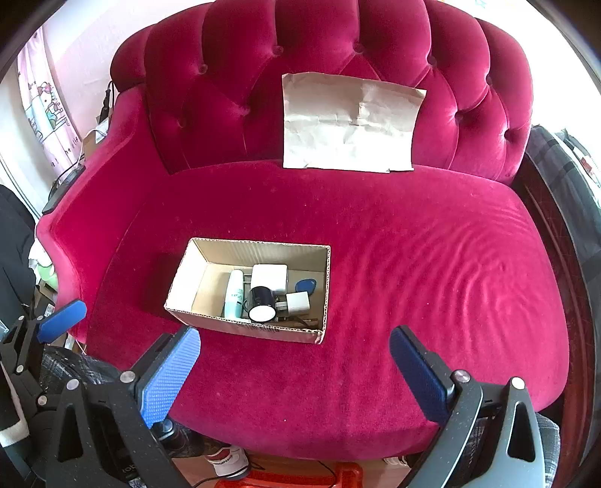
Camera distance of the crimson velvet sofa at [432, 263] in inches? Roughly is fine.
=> approximately 13 inches
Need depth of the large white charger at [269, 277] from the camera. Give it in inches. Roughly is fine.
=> approximately 13 inches
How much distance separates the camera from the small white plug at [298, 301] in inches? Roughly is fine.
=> approximately 12 inches
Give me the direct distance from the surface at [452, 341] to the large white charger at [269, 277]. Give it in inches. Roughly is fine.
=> approximately 12 inches
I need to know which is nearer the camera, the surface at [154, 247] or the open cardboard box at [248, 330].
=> the open cardboard box at [248, 330]
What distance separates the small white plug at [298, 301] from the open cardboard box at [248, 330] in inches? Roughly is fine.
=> approximately 3 inches
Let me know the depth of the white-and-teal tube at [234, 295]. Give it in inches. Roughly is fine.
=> approximately 12 inches
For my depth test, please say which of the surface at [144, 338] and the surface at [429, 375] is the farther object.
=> the surface at [144, 338]
